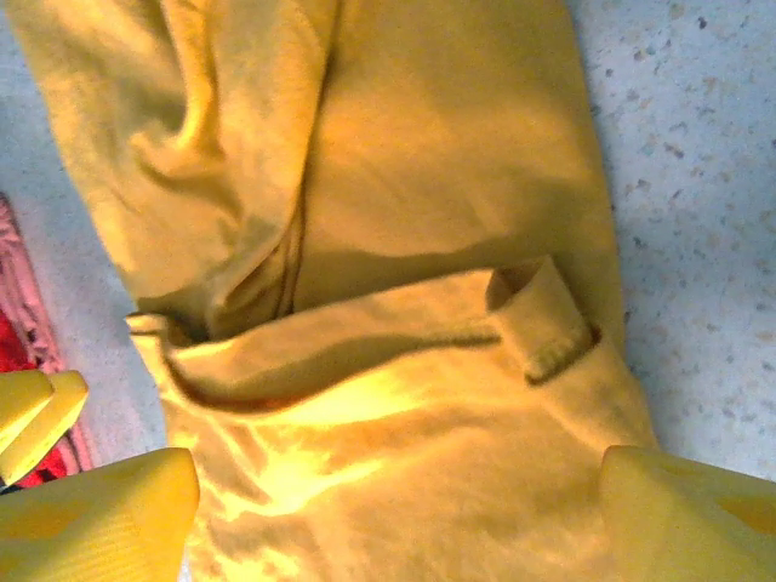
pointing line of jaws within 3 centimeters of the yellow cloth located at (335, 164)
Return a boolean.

false

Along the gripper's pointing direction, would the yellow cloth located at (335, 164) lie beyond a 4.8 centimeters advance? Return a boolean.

true

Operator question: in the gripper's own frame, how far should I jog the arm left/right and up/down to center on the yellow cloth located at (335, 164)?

left by 2.0 centimeters, then up by 4.2 centimeters

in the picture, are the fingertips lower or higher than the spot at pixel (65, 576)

higher

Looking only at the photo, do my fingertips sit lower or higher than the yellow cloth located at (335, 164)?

lower

